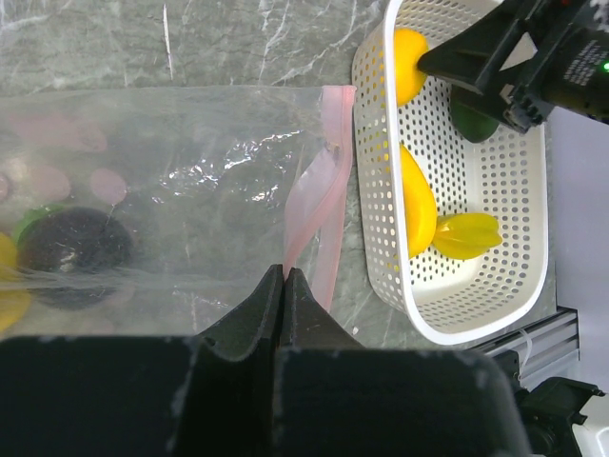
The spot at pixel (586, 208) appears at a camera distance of 62.1 centimetres.
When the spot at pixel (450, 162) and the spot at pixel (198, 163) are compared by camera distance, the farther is the spot at pixel (450, 162).
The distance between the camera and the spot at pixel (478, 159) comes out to 49.3 centimetres.
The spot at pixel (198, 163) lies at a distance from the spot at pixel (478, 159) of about 36.7 centimetres.
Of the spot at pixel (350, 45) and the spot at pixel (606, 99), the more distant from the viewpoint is the spot at pixel (350, 45).
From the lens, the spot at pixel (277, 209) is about 36.5 centimetres away.
